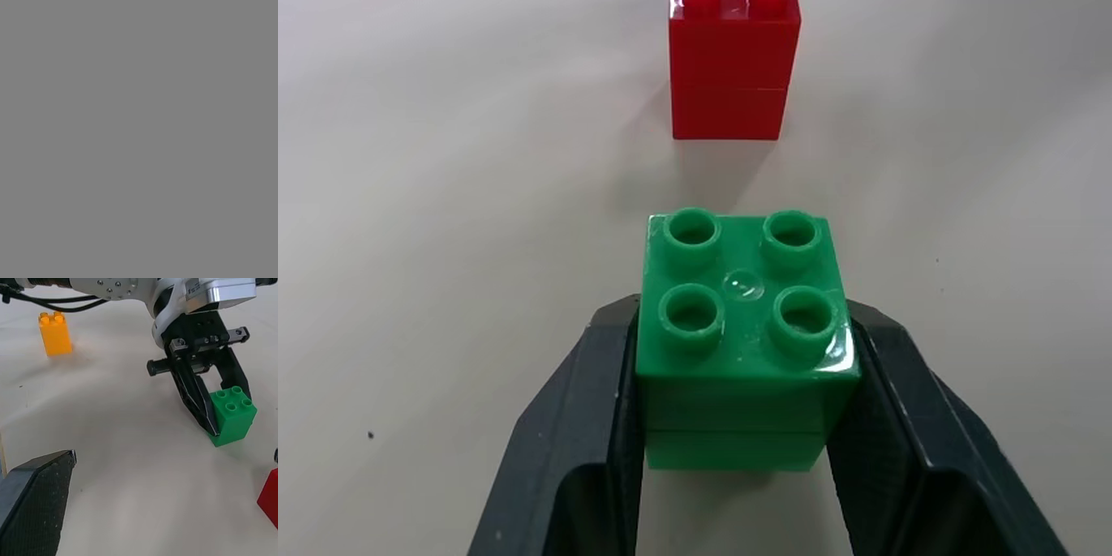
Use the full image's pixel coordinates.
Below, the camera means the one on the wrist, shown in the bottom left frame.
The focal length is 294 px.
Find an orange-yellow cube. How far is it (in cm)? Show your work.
Pixel: (54, 332)
Endpoints: (41, 336), (68, 329)
Size in pixels = sqrt((68 - 41)^2 + (336 - 329)^2) = 28 px
Real size: about 3.1 cm
Distance from the camera = focal length * real size / size in pixels = 294 * 3.1 / 28 = 32.5 cm
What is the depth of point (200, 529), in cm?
20.1
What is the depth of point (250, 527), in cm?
20.3
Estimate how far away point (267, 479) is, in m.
0.20
